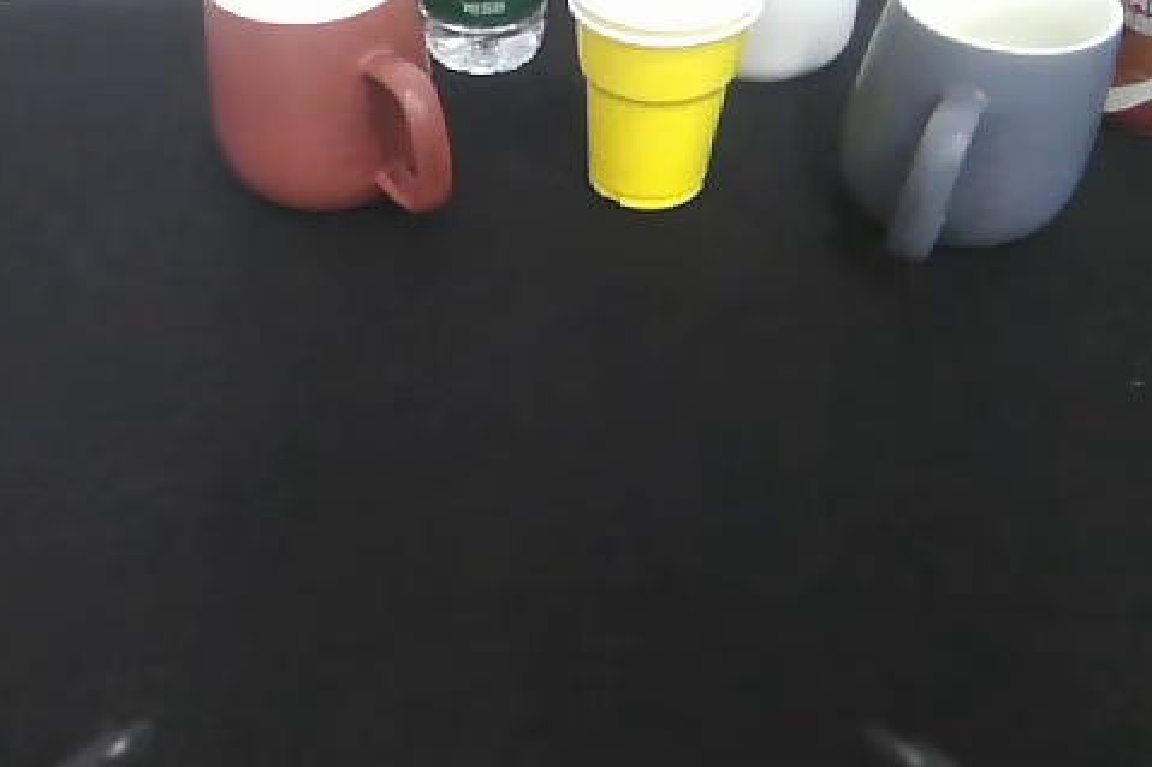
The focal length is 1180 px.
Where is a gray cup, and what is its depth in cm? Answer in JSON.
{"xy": [987, 68], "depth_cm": 40.7}
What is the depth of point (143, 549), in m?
0.366
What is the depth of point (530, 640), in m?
0.339
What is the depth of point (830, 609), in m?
0.343
